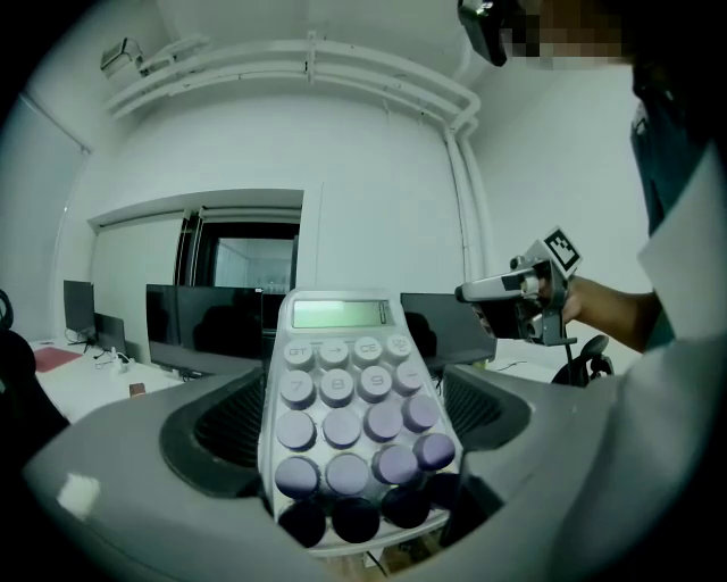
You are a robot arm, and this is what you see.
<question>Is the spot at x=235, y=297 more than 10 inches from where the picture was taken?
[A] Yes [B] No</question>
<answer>A</answer>
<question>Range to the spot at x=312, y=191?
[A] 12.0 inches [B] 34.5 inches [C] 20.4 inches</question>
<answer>B</answer>
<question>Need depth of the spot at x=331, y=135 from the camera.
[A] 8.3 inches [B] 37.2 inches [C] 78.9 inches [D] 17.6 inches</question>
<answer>B</answer>
